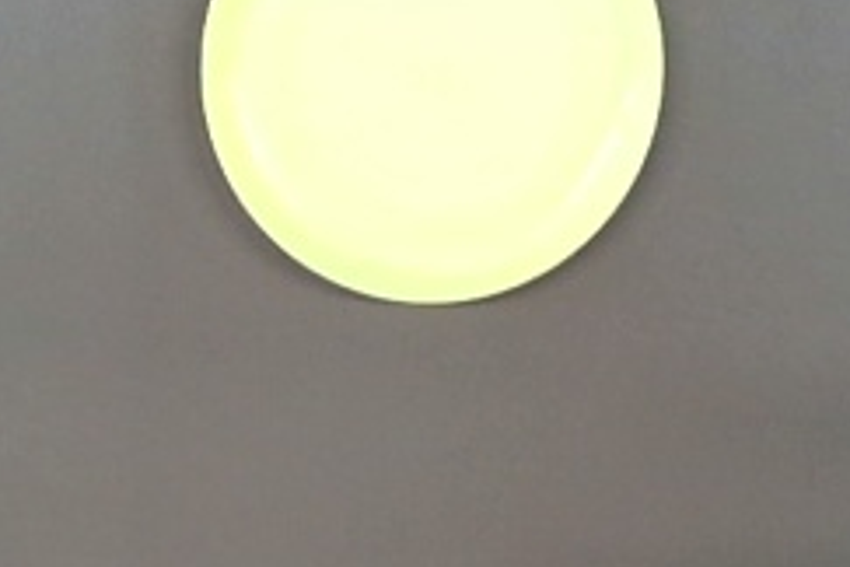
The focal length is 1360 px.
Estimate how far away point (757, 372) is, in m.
0.58
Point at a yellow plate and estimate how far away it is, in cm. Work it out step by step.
Location: (428, 40)
Endpoints: (204, 68), (662, 68)
Size in the image = 662 - 204 = 458 px
Physical size: about 18.4 cm
Depth = focal length * physical size / size in the image = 1360 * 18.4 / 458 = 54.6 cm
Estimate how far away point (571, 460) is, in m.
0.59
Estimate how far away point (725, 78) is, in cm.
55.4
